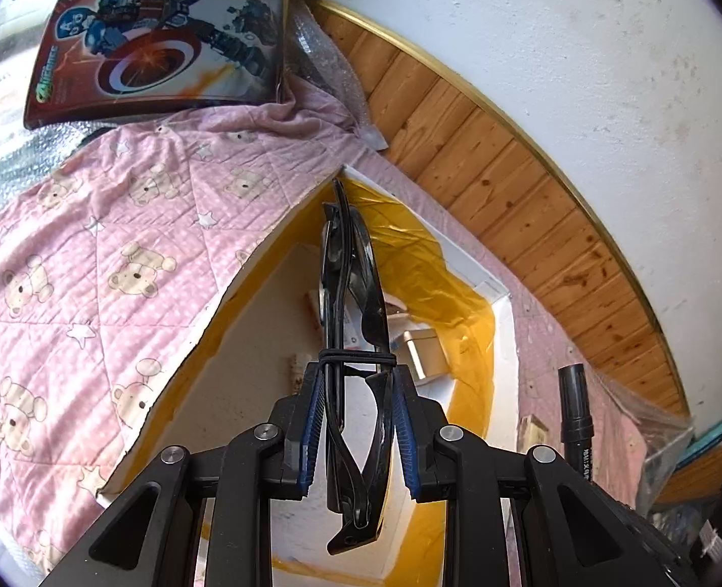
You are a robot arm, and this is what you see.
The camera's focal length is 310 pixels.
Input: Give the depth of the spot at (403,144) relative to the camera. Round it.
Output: about 58 centimeters
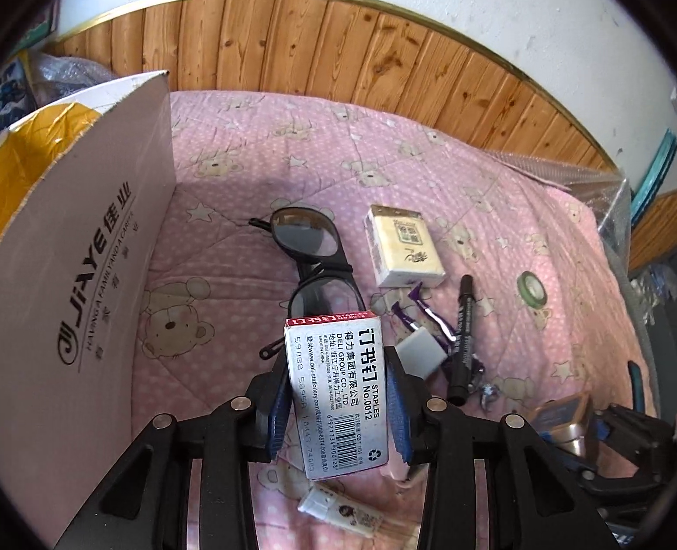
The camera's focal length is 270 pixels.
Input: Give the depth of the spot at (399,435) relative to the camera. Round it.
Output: about 8 centimeters
